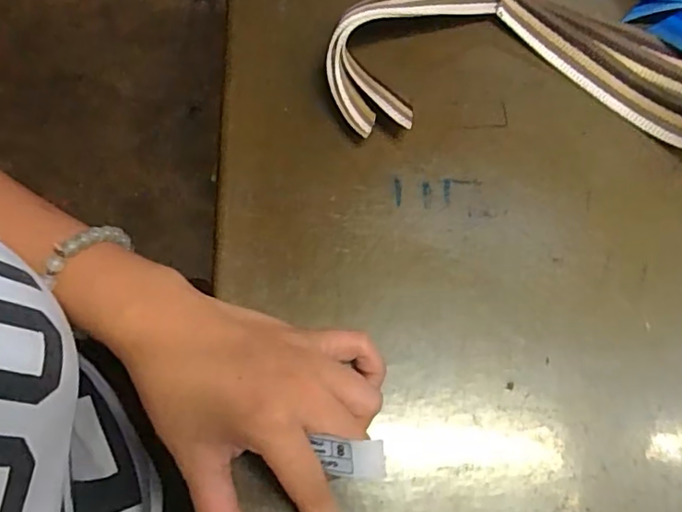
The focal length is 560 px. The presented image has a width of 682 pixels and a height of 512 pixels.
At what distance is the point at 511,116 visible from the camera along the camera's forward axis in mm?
346

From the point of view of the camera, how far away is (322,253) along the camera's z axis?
1.032 feet

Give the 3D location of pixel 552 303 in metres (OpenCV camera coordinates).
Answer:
(0.118, 0.026, 0.308)

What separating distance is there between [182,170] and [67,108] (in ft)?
1.003

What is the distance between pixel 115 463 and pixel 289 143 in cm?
20.4

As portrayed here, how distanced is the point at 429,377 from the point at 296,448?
0.285 ft

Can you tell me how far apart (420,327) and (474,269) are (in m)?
0.047

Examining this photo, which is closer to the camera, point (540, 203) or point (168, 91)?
point (540, 203)

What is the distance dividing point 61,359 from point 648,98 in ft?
1.184

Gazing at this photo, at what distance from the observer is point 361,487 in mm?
275

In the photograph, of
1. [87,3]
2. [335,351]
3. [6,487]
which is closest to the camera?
[6,487]

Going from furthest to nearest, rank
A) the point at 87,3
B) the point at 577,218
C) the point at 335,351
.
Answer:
the point at 87,3
the point at 577,218
the point at 335,351

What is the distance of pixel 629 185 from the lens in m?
0.335

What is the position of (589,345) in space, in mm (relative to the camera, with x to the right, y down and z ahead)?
(136, 49, 302)

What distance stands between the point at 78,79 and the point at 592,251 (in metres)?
1.219

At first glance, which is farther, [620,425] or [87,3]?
[87,3]

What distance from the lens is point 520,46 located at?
0.364m

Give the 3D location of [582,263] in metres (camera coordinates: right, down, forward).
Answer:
(0.139, 0.004, 0.317)

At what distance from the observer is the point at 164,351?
25.0cm

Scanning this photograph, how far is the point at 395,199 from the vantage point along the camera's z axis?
12.90 inches

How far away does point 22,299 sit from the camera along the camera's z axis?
0.196 metres

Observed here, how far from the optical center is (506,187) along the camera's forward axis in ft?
1.091

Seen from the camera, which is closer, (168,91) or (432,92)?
(432,92)
